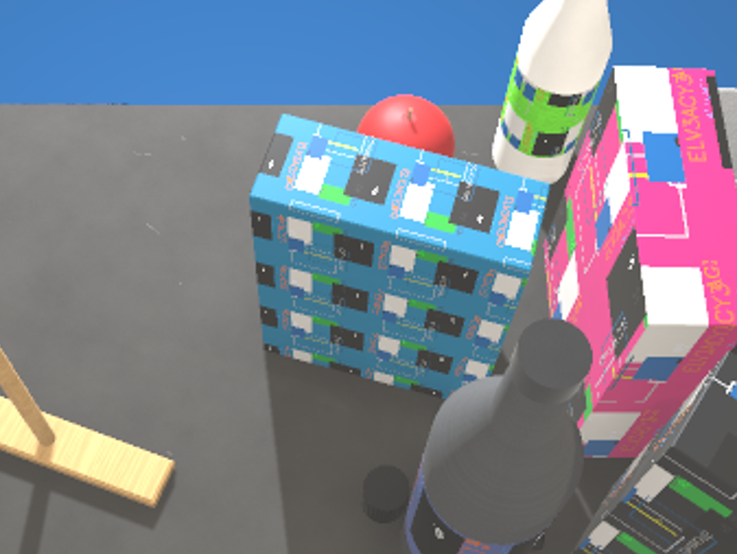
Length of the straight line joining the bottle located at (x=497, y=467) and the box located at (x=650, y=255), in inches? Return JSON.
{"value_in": 5.8}

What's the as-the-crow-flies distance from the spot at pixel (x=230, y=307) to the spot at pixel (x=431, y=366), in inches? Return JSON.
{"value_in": 6.2}

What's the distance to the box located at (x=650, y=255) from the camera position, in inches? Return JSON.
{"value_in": 21.3}

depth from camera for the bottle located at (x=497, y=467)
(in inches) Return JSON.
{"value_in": 18.6}

